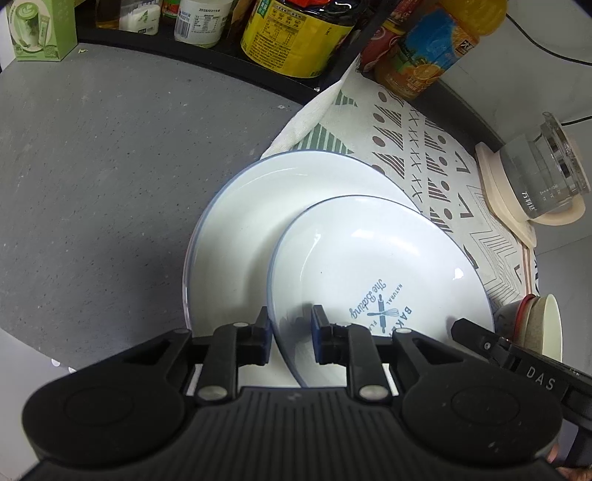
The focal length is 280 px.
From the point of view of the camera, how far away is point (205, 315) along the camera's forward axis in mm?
131

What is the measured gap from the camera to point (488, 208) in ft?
1.202

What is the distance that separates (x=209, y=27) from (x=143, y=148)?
0.143 m

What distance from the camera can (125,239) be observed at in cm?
16.3

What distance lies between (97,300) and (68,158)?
118mm

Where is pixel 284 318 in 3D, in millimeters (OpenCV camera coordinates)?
(-4, 38, 144)

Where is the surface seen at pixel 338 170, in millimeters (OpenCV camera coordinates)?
(32, -54, 187)

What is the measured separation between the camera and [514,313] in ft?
0.672

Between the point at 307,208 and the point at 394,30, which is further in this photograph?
the point at 394,30

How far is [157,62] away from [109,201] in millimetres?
161

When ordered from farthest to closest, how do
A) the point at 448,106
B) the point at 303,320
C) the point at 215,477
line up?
1. the point at 448,106
2. the point at 303,320
3. the point at 215,477

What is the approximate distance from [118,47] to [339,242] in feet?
1.010

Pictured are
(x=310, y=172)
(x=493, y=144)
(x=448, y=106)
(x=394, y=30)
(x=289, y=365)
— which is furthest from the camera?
(x=493, y=144)

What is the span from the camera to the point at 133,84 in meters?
0.193

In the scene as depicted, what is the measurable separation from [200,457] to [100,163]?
0.691 feet

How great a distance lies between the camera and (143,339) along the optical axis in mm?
151

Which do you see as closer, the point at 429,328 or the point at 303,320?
the point at 303,320

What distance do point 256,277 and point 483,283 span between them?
1.025ft

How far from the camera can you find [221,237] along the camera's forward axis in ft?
0.478

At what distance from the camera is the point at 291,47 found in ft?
0.647

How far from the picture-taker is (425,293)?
0.193m

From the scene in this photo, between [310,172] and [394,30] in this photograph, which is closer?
[310,172]

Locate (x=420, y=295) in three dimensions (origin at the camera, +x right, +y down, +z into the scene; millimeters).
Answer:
(97, 37, 191)
